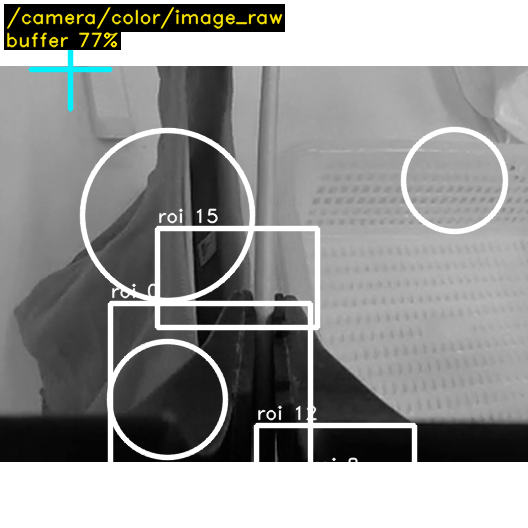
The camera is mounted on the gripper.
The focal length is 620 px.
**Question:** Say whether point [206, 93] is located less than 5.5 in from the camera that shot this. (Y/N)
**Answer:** N.

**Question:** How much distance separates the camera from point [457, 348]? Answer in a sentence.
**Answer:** Point [457, 348] is at a depth of 21.9 in.

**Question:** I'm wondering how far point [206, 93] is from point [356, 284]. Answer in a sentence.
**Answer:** Point [356, 284] and point [206, 93] sit about 12.6 in from each other.

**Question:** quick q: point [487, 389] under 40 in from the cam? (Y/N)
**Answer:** Y.

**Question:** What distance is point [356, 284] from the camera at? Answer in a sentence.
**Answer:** The depth of point [356, 284] is 21.9 in.

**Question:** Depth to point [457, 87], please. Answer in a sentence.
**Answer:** Measured from the camera, point [457, 87] is 27.6 in away.

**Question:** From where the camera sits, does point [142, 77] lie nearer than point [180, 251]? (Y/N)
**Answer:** N.

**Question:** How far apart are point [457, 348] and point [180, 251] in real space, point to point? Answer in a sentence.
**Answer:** A string stretched from point [457, 348] to point [180, 251] would measure 15.5 in.

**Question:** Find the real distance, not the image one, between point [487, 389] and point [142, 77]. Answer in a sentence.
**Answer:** The vector from point [487, 389] to point [142, 77] has a length of 17.0 in.

